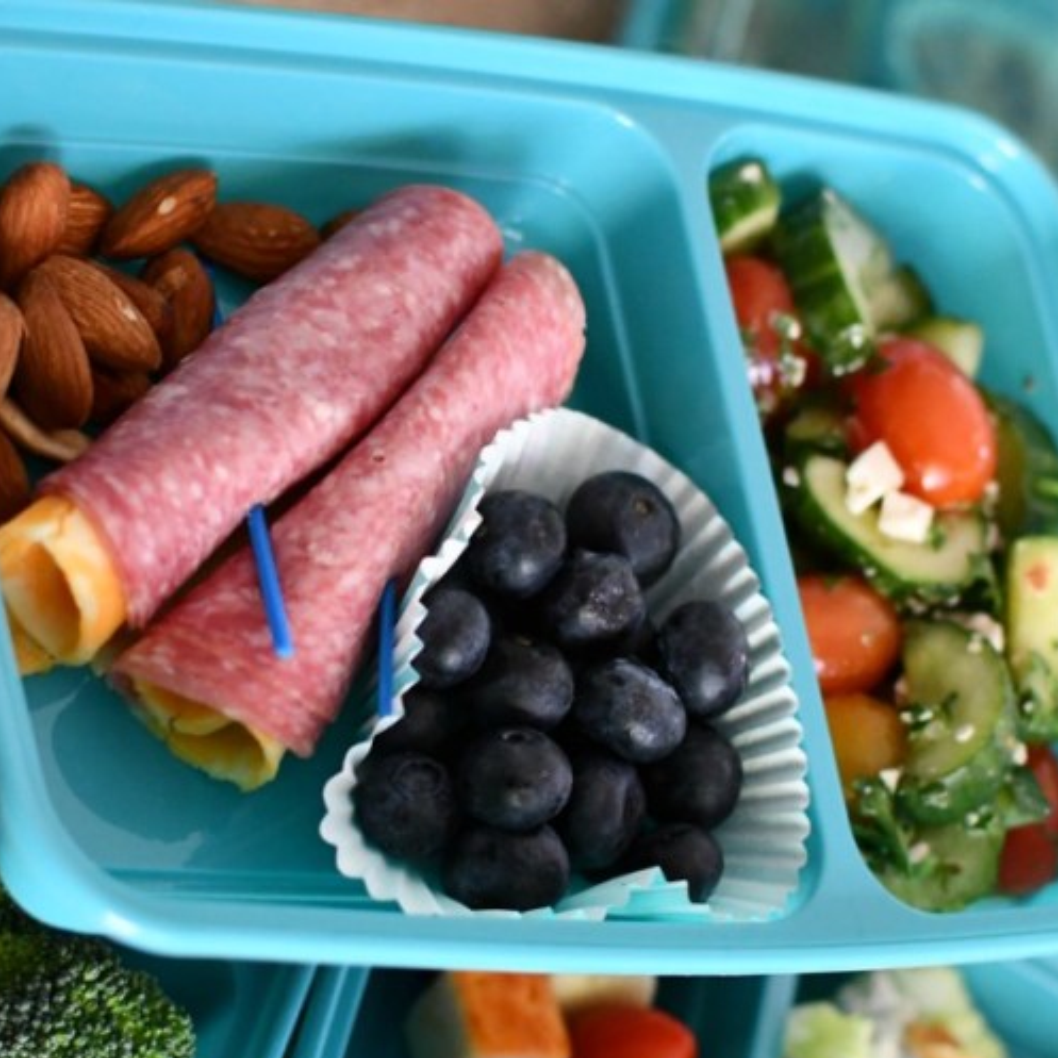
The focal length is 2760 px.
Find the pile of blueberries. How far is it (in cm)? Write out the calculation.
Pixel: (560, 707)
Edge pixels: (494, 903), (639, 475)
Size in pixels = √((639 - 494)² + (903 - 475)²) = 452 px
True size ≈ 7.8 cm
Depth = focal length × true size / size in pixels = 2760 × 7.8 / 452 = 47.6 cm
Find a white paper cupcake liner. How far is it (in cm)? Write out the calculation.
Pixel: (746, 724)
Edge pixels: (537, 416), (686, 916)
Size in pixels = √((686 - 537)² + (916 - 416)²) = 522 px
True size ≈ 9.3 cm
Depth = focal length × true size / size in pixels = 2760 × 9.3 / 522 = 49.2 cm
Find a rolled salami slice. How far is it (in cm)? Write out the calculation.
Pixel: (350, 541)
Edge pixels: (175, 752), (571, 279)
Size in pixels = √((571 - 175)² + (752 - 279)²) = 617 px
True size ≈ 10.6 cm
Depth = focal length × true size / size in pixels = 2760 × 10.6 / 617 = 47.4 cm
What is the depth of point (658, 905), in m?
0.459
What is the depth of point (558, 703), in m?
0.472
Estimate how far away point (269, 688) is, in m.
0.460
